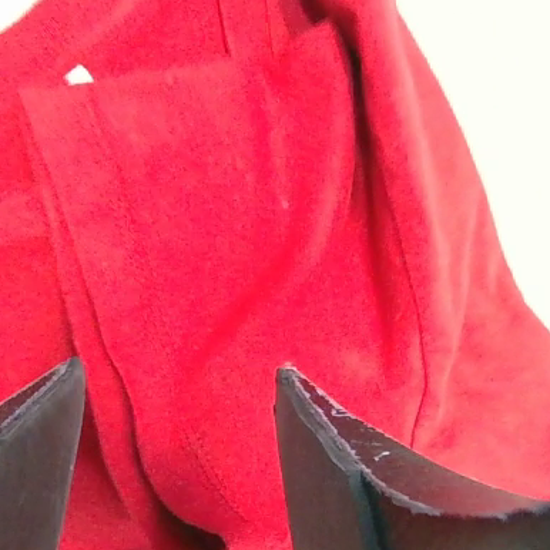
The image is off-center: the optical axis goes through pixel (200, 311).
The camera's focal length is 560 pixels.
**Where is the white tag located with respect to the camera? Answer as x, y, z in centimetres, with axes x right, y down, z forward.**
(-4.4, -8.4, 19.9)

